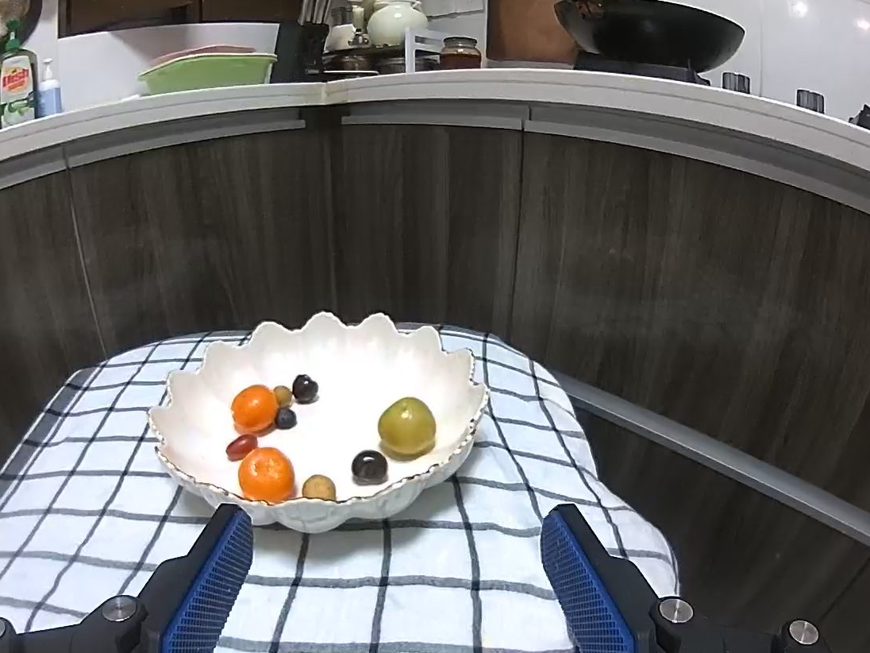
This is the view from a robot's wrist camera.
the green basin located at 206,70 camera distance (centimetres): 79.8
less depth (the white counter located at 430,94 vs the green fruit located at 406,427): green fruit
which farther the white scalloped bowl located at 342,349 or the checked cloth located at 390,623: white scalloped bowl
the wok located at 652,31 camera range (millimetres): 488
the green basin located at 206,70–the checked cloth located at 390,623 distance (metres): 1.003
